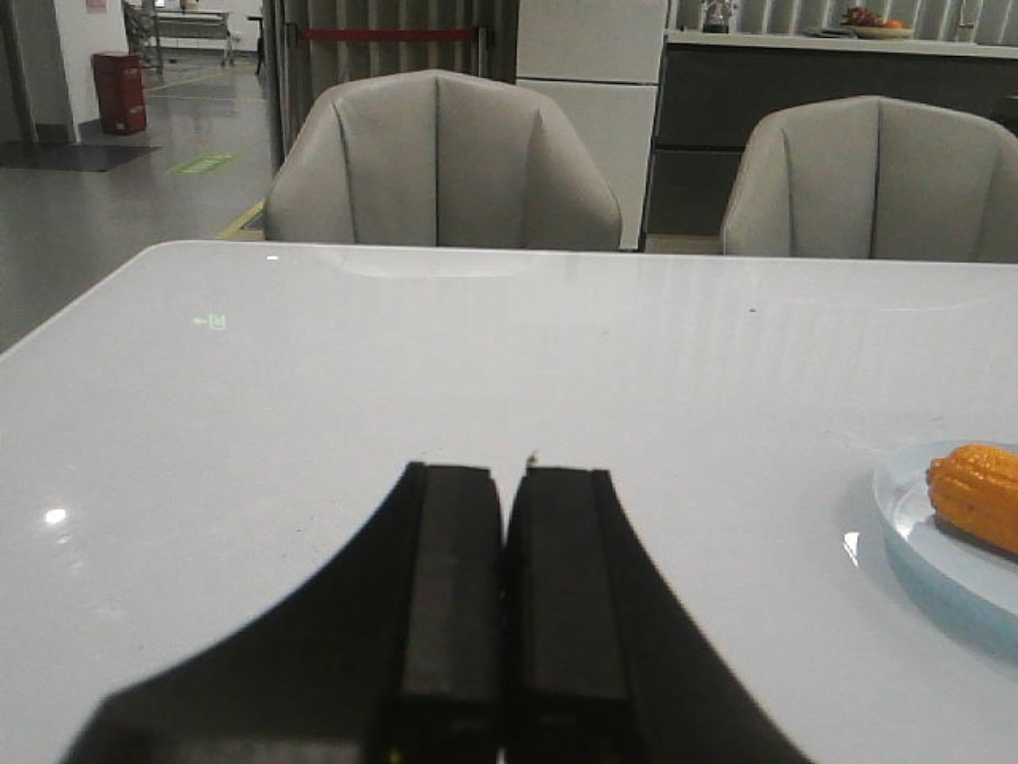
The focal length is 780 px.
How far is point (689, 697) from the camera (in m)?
0.072
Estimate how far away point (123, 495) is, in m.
0.435
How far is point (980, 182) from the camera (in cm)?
105.1
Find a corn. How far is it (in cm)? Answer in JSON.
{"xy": [974, 484], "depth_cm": 41.6}
